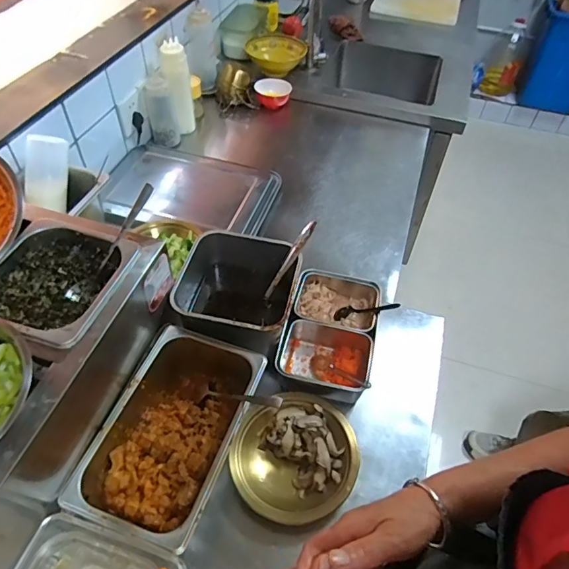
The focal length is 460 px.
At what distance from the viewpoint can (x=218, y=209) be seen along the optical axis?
999 mm

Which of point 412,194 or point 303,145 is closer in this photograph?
point 412,194

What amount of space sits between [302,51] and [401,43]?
639mm

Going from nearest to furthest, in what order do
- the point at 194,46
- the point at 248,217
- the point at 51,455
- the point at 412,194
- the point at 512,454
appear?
1. the point at 512,454
2. the point at 51,455
3. the point at 248,217
4. the point at 412,194
5. the point at 194,46

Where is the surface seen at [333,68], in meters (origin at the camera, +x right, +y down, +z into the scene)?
(0.156, -0.685, 1.432)

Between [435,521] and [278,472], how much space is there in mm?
302

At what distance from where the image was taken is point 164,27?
1.12 meters

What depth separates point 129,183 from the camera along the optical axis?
105.6 cm

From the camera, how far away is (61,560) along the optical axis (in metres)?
0.49

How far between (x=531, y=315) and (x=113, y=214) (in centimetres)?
162.6

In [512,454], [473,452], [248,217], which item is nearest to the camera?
[512,454]

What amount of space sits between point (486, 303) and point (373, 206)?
103.7cm

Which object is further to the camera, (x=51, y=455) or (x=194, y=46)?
(x=194, y=46)

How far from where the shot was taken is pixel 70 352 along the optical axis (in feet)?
1.68

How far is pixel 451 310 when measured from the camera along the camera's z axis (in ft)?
5.90

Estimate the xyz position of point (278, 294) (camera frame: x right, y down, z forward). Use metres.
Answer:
(-0.010, 0.018, 0.806)

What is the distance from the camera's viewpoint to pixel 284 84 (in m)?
1.28

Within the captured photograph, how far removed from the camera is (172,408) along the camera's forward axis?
67.2cm

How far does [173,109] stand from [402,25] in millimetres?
1095

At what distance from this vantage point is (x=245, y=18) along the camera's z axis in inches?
55.67

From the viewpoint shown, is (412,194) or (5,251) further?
(412,194)

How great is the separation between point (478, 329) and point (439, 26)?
3.906 feet

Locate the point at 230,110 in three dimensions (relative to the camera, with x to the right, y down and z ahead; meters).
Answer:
(-0.154, -0.500, 1.304)
